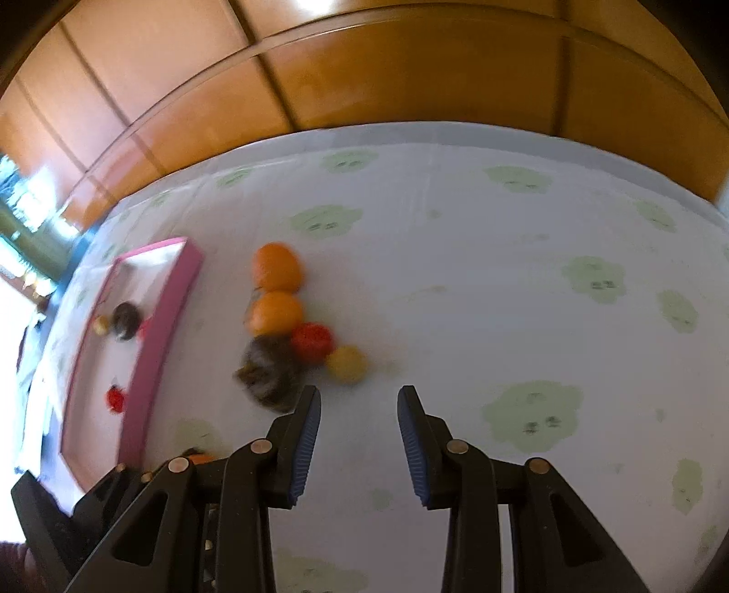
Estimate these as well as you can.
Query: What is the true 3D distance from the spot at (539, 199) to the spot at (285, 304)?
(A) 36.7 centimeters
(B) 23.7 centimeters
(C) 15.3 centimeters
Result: (B) 23.7 centimeters
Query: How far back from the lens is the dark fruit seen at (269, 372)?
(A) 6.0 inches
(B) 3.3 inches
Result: (A) 6.0 inches
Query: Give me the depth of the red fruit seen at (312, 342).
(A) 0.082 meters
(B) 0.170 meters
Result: (B) 0.170 meters
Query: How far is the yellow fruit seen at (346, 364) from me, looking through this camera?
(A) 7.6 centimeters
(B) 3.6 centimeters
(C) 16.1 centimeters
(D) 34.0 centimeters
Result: (C) 16.1 centimeters
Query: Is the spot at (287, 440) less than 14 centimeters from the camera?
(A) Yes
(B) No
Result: (A) Yes
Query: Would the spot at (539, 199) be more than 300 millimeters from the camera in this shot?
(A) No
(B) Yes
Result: (A) No
